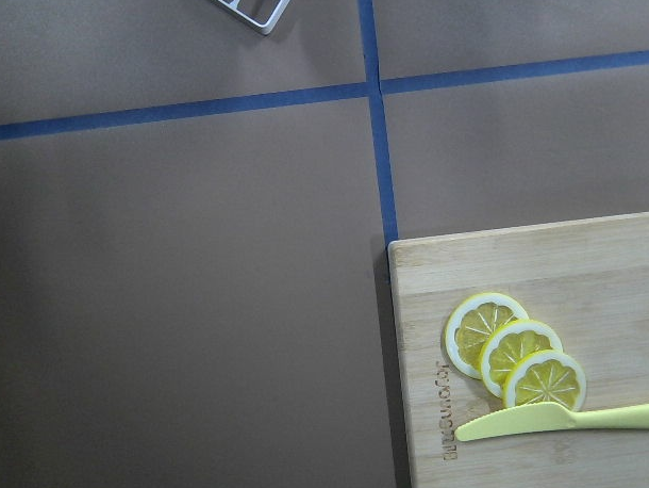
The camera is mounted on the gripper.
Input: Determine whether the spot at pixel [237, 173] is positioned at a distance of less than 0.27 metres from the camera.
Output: no
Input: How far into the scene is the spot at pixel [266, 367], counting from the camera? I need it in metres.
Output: The spot at pixel [266, 367] sits about 0.356 metres away.
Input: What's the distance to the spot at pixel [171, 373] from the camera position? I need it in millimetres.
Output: The spot at pixel [171, 373] sits about 355 millimetres away.
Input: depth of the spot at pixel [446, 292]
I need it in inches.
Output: The camera is 13.4 inches from the spot at pixel [446, 292].
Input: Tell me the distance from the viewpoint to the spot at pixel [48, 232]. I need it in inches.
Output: It's 13.7 inches away.
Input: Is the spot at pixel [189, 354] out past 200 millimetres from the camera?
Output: yes
